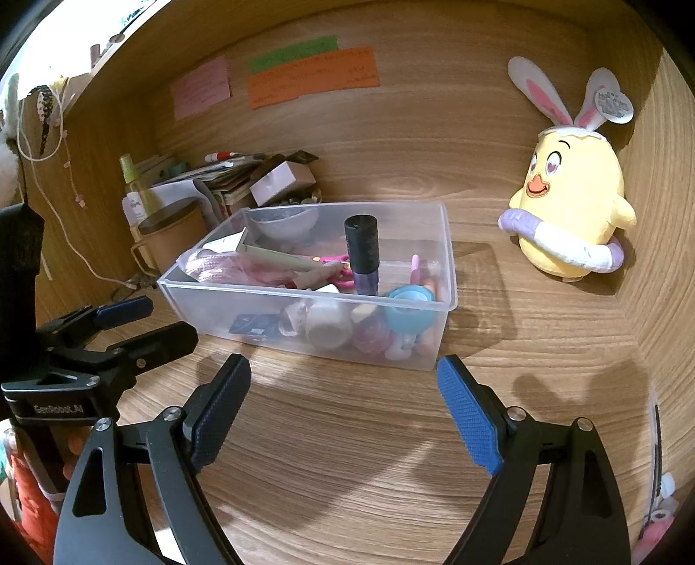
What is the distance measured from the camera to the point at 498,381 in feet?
0.567

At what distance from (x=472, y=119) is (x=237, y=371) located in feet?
1.243

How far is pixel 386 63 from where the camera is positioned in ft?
0.848

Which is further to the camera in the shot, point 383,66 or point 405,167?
point 405,167

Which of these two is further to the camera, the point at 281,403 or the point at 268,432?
the point at 281,403

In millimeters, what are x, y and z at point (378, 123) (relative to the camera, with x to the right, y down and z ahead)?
(51, -228, 318)

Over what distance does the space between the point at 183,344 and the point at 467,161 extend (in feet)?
1.252

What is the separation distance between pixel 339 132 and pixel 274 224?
165mm

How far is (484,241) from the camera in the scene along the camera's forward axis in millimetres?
327

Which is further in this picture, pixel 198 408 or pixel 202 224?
pixel 202 224

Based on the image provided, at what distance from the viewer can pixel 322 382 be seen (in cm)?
20.2

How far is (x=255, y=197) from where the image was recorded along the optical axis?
1.169ft

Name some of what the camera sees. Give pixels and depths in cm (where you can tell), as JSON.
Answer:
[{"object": "upright dark purple bottle", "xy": [364, 257], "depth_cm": 21.0}, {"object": "teal cup", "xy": [411, 311], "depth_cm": 15.8}, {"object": "clear plastic bin", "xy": [412, 337]}]

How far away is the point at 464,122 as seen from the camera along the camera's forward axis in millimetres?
281

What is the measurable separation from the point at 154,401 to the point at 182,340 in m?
0.146

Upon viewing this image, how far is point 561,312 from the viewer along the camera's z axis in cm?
20.8

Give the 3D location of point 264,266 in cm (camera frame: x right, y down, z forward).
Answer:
(-7.0, -2.0, 23.3)

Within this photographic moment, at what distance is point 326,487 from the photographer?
13.5cm
